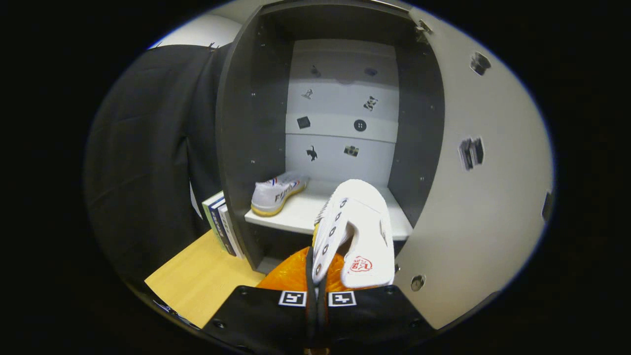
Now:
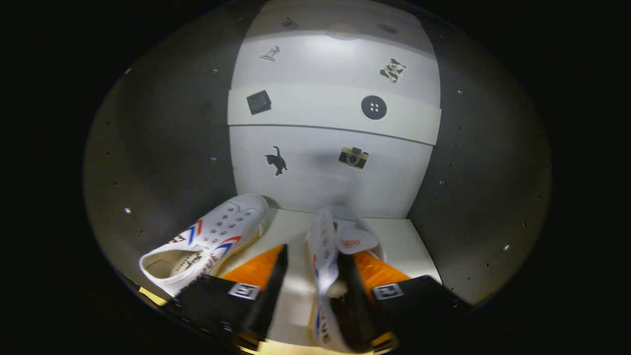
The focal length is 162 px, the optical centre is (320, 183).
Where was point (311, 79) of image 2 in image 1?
[330, 112]
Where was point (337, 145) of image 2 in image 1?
[342, 145]
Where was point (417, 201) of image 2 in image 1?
[390, 175]
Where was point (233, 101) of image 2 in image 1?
[288, 120]
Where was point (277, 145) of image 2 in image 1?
[312, 145]
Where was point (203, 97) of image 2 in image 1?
[277, 117]
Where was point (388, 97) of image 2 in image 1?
[367, 119]
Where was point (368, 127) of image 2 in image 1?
[358, 136]
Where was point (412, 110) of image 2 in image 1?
[380, 124]
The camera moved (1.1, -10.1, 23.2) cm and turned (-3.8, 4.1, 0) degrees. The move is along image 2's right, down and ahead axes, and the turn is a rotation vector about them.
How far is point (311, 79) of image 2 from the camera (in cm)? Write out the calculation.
Same point in image 1: (330, 112)
Lens distortion: too large to triangulate
Estimated depth ≈ 18.4 cm
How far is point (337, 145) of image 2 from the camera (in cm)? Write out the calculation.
Same point in image 1: (342, 145)
Lens distortion: too large to triangulate
Estimated depth ≈ 22.7 cm
